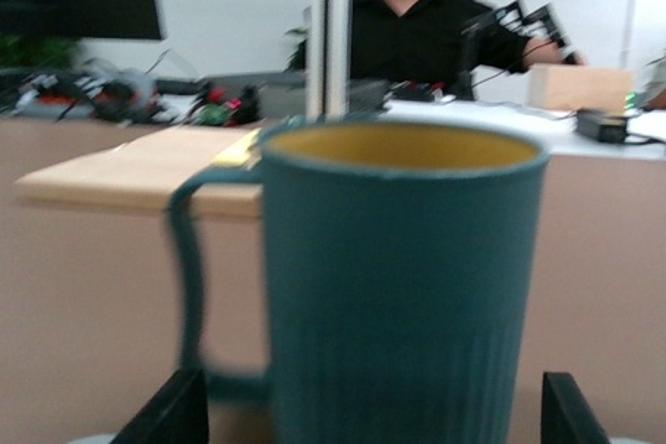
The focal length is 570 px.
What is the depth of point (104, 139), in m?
0.622
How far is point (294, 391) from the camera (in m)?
0.153
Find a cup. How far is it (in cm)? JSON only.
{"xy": [398, 309], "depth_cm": 13.5}
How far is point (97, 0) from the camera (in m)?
0.949
